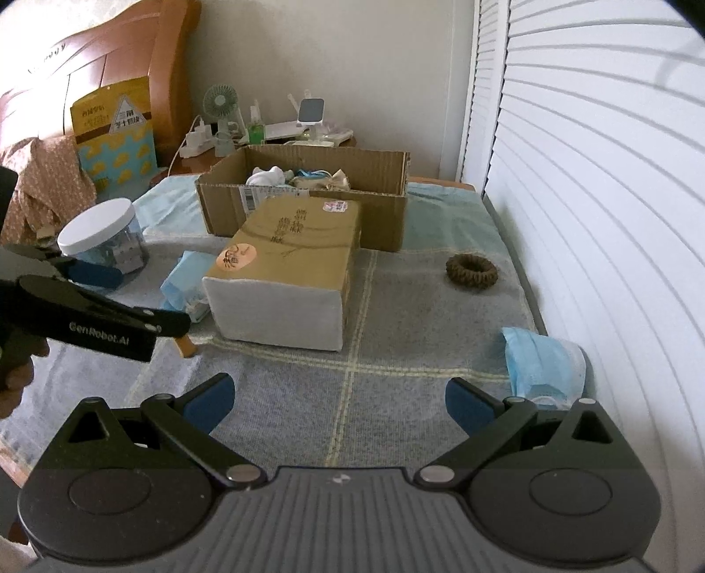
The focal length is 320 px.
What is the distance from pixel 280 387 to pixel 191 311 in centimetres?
9.5

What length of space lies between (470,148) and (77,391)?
93.4 cm

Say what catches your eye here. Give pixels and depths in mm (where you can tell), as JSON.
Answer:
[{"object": "white shutters", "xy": [595, 199], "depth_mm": 181}, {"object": "brown hair tie", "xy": [471, 272]}]

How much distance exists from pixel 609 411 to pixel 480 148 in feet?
2.203

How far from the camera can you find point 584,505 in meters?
0.038

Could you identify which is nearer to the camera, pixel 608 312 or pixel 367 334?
pixel 608 312

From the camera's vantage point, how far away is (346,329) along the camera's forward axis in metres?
0.247

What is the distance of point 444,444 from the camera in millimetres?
174

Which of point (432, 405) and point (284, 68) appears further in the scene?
point (284, 68)

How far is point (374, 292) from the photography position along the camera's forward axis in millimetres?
275

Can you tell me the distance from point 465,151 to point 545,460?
3.153 feet

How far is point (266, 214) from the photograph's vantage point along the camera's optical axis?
10.32 inches

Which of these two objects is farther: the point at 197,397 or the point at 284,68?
the point at 284,68

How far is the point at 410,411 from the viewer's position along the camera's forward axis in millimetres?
193

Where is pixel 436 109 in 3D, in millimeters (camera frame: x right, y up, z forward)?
(284, 575, 828)

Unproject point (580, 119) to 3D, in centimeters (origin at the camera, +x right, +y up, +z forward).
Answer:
(19.9, 15.3, 18.7)

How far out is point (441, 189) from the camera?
1.467ft

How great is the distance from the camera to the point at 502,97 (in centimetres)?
38.6
